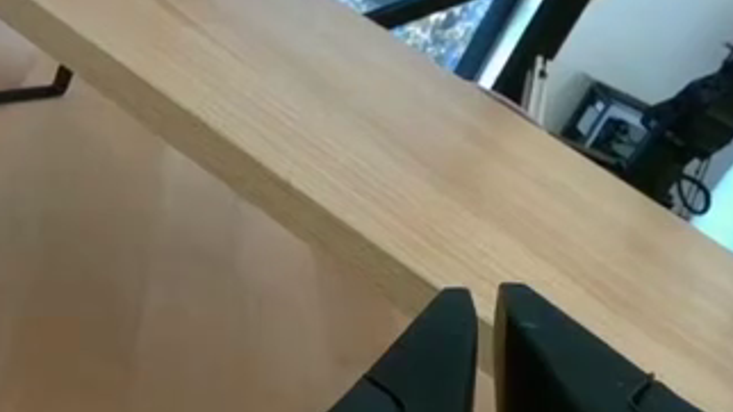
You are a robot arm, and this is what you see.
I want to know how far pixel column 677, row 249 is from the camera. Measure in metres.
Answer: Around 0.297 metres.
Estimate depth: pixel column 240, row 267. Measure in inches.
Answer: Around 16.2 inches.
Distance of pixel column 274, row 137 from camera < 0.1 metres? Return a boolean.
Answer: False
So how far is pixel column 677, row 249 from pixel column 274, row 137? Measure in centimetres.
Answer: Around 18.2 centimetres.
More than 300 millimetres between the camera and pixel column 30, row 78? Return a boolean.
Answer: True
